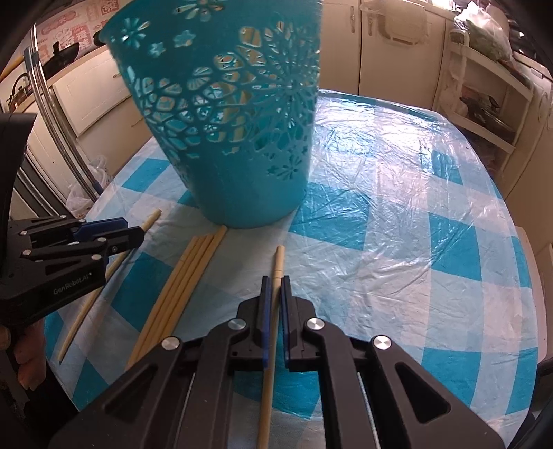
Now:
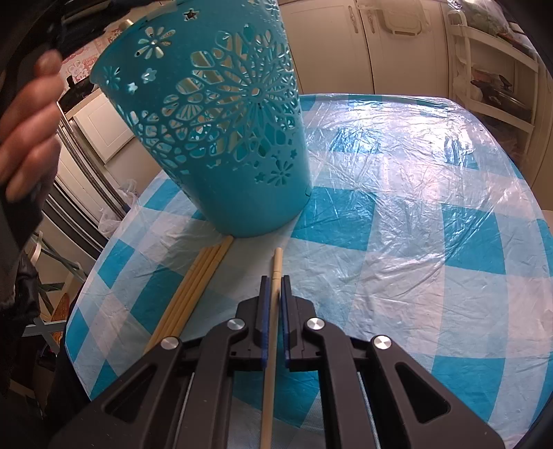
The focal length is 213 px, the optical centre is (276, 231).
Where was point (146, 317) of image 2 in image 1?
[131, 311]
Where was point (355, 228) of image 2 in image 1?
[352, 228]
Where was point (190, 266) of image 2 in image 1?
[179, 255]
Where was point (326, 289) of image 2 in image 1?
[327, 286]
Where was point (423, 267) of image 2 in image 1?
[413, 269]
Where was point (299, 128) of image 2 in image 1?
[312, 125]
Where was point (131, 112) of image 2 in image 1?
[145, 79]
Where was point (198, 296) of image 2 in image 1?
[192, 290]
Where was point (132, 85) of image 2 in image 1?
[158, 46]
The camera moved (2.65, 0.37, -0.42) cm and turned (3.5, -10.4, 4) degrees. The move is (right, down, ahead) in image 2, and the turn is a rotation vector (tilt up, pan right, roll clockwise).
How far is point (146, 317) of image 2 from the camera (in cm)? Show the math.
Same point in image 1: (131, 311)
Lens distortion: too large to triangulate
Estimated depth ≈ 14.1 cm
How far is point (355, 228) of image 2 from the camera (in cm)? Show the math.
Same point in image 1: (352, 228)
Lens distortion: small
Corrected for the turn = (352, 228) rotated by (-3.5, 10.4, -4) degrees = (399, 234)
Shift in x = 399 − 355 = 44 px
Pixels from centre = 399 − 276 = 123 px
Depth = (focal length × move right − pixels from centre × move ahead) / shift = (213 × 2.65 − 123 × (-0.42)) / 44 = (564.45 − (-51.66)) / 44 = 616.11 / 44 = 14.0 cm
